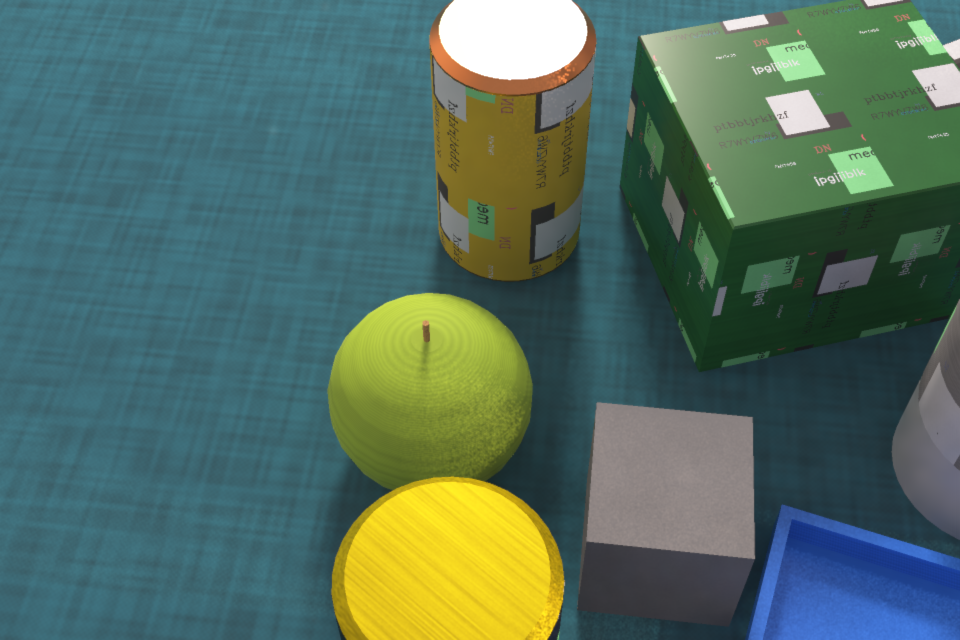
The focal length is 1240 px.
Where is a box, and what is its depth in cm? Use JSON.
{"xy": [797, 177], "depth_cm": 47.5}
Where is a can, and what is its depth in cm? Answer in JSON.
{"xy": [511, 132], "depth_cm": 48.7}
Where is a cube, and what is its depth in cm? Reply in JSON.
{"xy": [667, 514], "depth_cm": 43.1}
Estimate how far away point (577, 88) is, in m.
0.483
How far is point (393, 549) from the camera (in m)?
0.353
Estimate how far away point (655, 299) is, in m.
0.561
